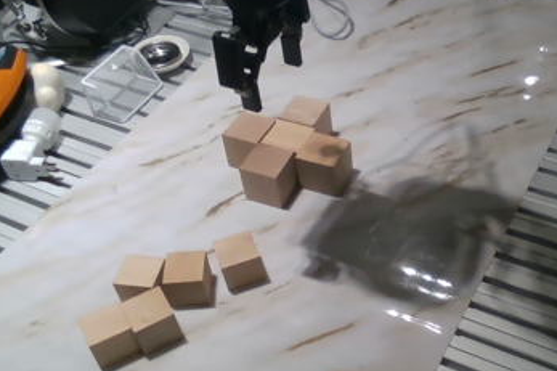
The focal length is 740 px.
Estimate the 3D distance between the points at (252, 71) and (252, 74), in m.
0.003
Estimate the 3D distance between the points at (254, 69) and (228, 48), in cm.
4.7
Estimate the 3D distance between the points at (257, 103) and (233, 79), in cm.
5.0
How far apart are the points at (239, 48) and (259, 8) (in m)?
0.044
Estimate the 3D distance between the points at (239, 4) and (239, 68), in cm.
6.2
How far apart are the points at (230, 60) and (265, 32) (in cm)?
5.0
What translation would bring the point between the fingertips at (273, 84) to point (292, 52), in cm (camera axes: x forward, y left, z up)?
1.2, -2.1, 4.0
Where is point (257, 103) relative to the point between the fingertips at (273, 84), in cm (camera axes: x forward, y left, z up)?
-3.9, 1.2, -2.9
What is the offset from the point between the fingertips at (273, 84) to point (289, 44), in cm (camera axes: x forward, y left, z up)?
0.5, -1.8, 4.7
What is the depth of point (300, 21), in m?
0.839
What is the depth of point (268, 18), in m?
0.769
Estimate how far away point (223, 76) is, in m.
0.761
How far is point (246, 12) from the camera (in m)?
0.732
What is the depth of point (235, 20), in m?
0.745
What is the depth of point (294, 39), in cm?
83.8
